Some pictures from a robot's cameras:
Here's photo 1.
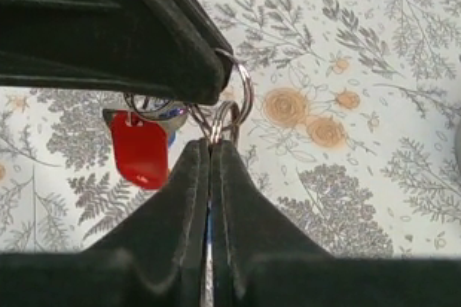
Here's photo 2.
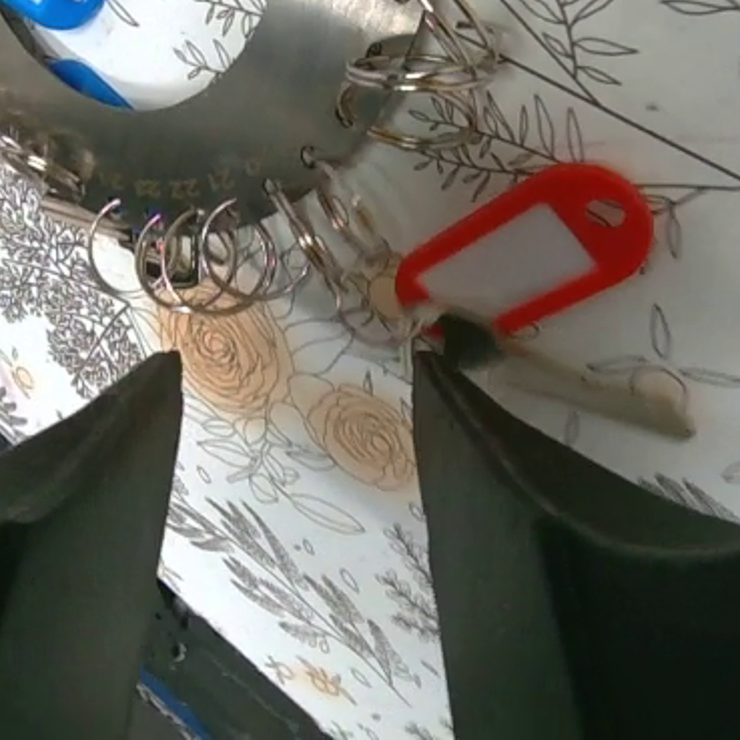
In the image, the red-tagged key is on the right.
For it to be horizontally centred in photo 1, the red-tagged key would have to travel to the right.
